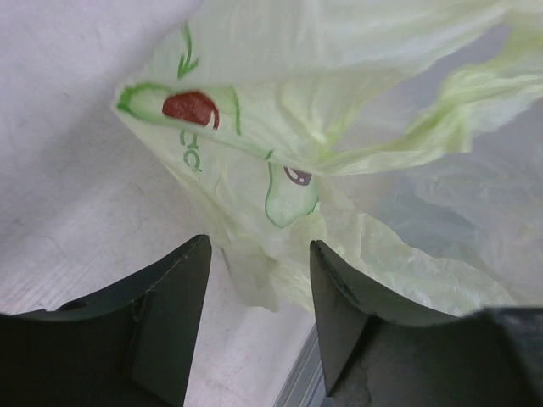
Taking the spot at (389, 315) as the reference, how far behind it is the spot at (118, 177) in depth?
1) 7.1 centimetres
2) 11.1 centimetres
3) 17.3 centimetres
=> 3
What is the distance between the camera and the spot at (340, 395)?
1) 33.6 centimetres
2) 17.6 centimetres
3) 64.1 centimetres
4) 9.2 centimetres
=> 4
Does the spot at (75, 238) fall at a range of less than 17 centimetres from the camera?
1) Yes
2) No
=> 2
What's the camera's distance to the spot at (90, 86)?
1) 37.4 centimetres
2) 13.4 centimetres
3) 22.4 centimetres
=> 3
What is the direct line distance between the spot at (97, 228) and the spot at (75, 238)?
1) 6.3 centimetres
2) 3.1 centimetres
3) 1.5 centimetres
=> 3
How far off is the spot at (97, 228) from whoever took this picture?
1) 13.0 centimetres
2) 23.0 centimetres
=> 2
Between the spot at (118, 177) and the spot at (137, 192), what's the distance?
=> 1.7 centimetres
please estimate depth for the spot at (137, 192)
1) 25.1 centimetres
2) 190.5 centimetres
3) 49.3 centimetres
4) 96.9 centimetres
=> 1
